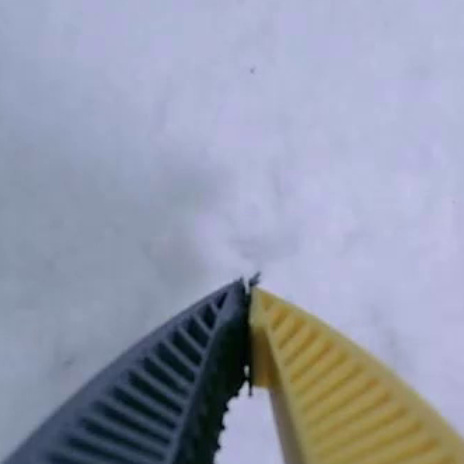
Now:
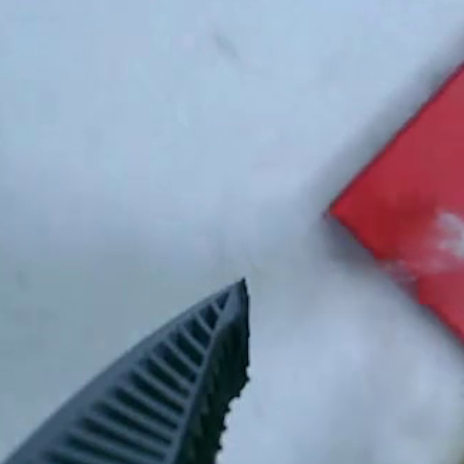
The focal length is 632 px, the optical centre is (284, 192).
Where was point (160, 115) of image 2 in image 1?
[462, 83]
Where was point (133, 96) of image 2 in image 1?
[443, 56]
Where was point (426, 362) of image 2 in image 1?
out of view
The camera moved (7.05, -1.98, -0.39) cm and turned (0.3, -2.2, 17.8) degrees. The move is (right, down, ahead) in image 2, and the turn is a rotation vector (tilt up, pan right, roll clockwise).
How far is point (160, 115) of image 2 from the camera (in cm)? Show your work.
In image 1: (462, 83)
Lens distortion: small
Corrected for the turn = (462, 83) rotated by (-0.3, 2.2, -17.8) degrees = (446, 32)
Disparity in x = 446 - 160 = 286 px
Pixels from centre = 446 - 284 = 162 px
Depth = (focal length · move right - pixels from centre · move ahead) / disparity = (632 · 7.05 - 162 · (-0.39)) / 286 = (4455.6 - (-63.18)) / 286 = 4518.78 / 286 = 15.8 cm
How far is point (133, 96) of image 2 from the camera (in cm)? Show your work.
In image 1: (443, 56)
Lens distortion: small
Corrected for the turn = (443, 56) rotated by (-0.3, 2.2, -17.8) degrees = (419, 12)
Disparity in x = 419 - 133 = 286 px
Pixels from centre = 419 - 284 = 135 px
Depth = (focal length · move right - pixels from centre · move ahead) / disparity = (632 · 7.05 - 135 · (-0.39)) / 286 = (4455.6 - (-52.65)) / 286 = 4508.25 / 286 = 15.8 cm
